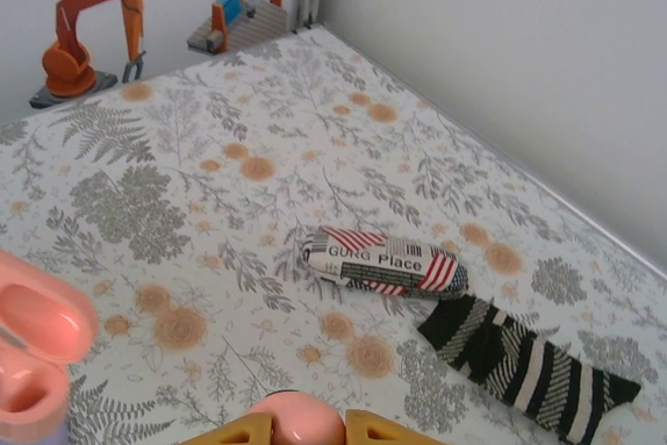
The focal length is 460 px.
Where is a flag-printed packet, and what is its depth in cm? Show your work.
Pixel: (372, 262)
Endpoints: (301, 249), (467, 278)
Size in pixels = √((467 - 301)² + (278 - 249)²) = 169 px
Actual size ≈ 16.1 cm
Distance from the camera = focal length × actual size / size in pixels = 460 × 16.1 / 169 = 43.8 cm
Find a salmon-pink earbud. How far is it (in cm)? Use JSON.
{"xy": [308, 436], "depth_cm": 8.3}
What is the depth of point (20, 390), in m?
0.128
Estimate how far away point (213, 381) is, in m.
0.388
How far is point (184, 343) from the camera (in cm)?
40.7
